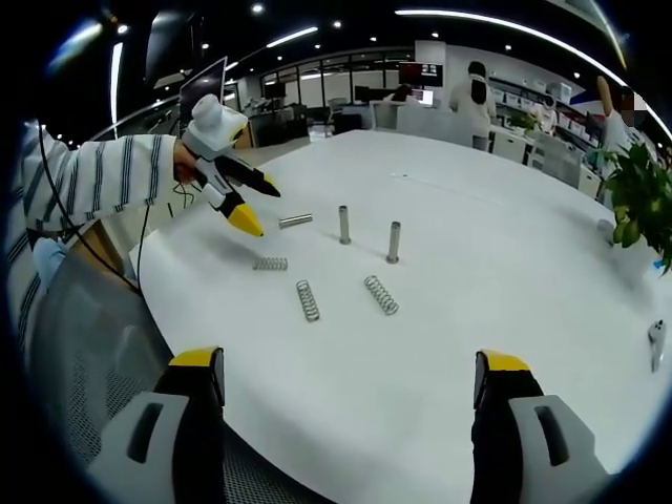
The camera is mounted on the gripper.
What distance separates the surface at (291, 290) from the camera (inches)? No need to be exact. 11 inches
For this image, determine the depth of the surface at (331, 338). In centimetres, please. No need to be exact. 21 centimetres
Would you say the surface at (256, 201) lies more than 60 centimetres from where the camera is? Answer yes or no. No
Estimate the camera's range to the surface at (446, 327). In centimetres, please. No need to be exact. 21 centimetres
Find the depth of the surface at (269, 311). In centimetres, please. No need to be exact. 24 centimetres
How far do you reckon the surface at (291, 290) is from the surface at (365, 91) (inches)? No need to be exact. 215 inches
